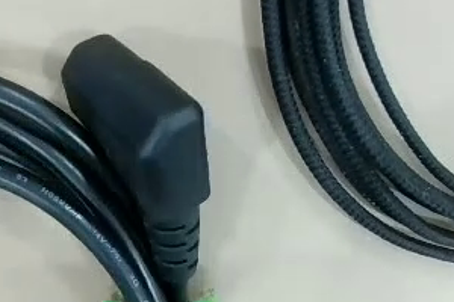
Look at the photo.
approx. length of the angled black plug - 4.9 cm
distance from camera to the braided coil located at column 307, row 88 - 13.1 cm
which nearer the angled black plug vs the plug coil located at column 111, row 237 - the angled black plug
